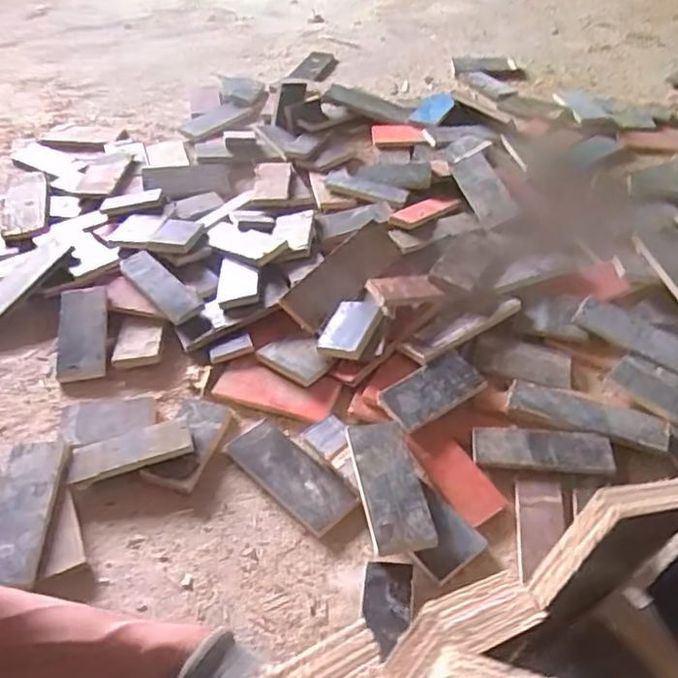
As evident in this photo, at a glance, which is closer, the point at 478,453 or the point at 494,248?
the point at 478,453

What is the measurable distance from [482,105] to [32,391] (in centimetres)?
107.9

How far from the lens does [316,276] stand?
89.4 centimetres

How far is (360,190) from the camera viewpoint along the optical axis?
1.107m

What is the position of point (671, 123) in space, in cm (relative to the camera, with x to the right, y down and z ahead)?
(70.1, -45.4, 134.1)

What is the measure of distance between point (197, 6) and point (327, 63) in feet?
1.327

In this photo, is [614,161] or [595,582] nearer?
[595,582]

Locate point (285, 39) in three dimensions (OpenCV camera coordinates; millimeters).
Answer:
(-143, -800, 1698)

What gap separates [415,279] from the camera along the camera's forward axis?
885mm

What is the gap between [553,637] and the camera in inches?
10.04

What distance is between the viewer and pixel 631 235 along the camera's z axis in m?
0.950

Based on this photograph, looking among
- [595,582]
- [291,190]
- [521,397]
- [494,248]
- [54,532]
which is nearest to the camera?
[595,582]

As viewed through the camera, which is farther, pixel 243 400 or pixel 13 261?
pixel 13 261

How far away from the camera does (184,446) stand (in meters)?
0.724

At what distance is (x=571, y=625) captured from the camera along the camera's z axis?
0.838 ft

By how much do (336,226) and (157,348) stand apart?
344 millimetres

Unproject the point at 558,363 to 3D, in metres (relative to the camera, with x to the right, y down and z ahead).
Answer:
(0.287, 0.032, 0.832)

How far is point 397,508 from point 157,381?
36.6 centimetres

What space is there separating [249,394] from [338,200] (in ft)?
1.480

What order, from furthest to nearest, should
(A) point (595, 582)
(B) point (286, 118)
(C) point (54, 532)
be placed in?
(B) point (286, 118) > (C) point (54, 532) > (A) point (595, 582)

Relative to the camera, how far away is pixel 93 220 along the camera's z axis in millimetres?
1077

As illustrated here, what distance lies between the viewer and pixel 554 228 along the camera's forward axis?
1003 millimetres

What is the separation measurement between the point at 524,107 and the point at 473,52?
1.094 ft
